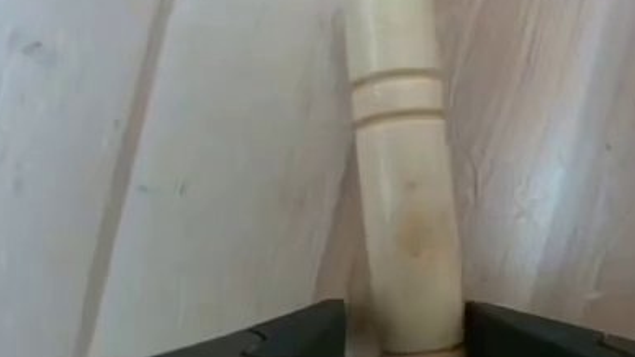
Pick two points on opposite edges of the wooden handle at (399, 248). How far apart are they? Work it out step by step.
Physical size ~ 1.6 cm
Endpoints: (366, 252), (459, 243)
Apparent size = sqrt((459 - 366)**2 + (252 - 243)**2) = 93 px
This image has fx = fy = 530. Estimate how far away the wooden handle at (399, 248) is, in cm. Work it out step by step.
Distance from the camera = focal length * physical size / apparent size = 530 * 1.6 / 93 = 9.1 cm
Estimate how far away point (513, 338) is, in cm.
7.8
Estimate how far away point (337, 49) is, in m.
0.104
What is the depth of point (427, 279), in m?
0.092
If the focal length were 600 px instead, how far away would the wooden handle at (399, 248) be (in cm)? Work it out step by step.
Distance from the camera = focal length * physical size / apparent size = 600 * 1.6 / 93 = 10.3 cm
